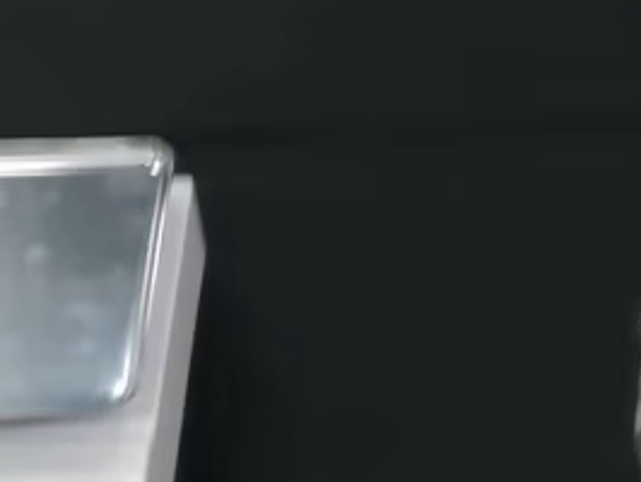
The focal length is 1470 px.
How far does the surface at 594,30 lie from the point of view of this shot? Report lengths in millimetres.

851 mm

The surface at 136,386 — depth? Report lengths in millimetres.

582 mm

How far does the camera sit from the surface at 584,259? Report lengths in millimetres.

714 mm

